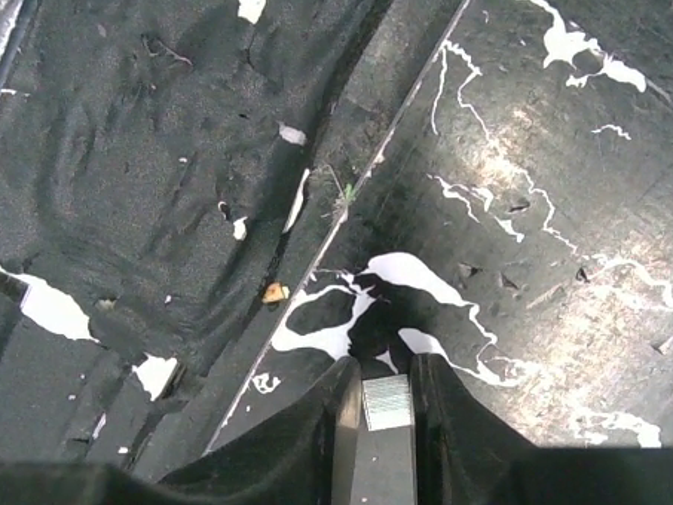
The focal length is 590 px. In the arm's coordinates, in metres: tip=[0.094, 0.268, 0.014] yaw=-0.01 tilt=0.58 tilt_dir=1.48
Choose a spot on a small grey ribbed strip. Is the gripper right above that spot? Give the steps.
Small grey ribbed strip: at (388, 403)
Spot straight below the gripper: (385, 357)
Gap right in the image ~ 0.000 m
Gap up in the image ~ -0.011 m
Image right, in the arm's axes = (cos(yaw), sin(yaw)) = (cos(-0.01), sin(-0.01)) = (1.000, -0.010)
Image up, in the arm's axes = (-sin(yaw), cos(yaw)) = (0.010, 1.000)
Move = gap right * image right + gap up * image up = 0.000 * (1.000, -0.010) + (-0.011) * (0.010, 1.000) = (0.000, -0.011) m
New position = tip + move = (0.094, 0.268) + (0.000, -0.011) = (0.094, 0.257) m
Distance to move = sqrt(0.000**2 + (-0.011)**2) = 0.011 m
Lined up (within 0.02 m)? 0.011 < 0.02, so yes
